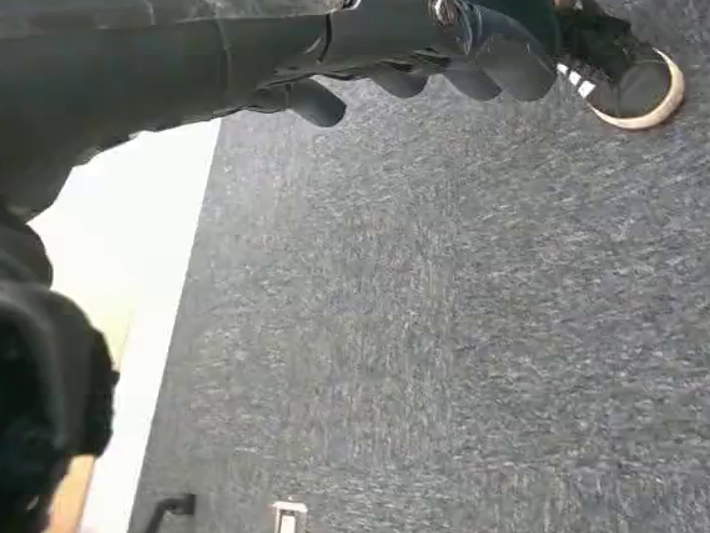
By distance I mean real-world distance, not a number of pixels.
point [483, 464]–point [423, 117] distance ... 0.596 m
point [705, 217] z distance from camera ... 0.501 m
estimated 3D distance, point [392, 124] to point [627, 420] ... 0.697 m
point [628, 440] range from camera ... 0.504 m
